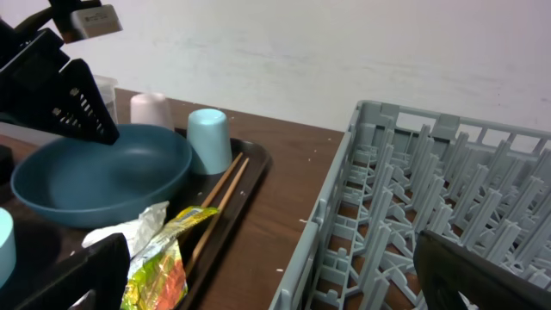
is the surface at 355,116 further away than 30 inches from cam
No.
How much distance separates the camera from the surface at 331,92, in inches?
23.1
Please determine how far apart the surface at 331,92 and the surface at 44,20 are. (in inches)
18.6
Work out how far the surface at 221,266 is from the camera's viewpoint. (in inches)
11.5
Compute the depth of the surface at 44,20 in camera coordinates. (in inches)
9.2
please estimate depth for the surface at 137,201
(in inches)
11.6
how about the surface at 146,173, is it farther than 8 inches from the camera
Yes.
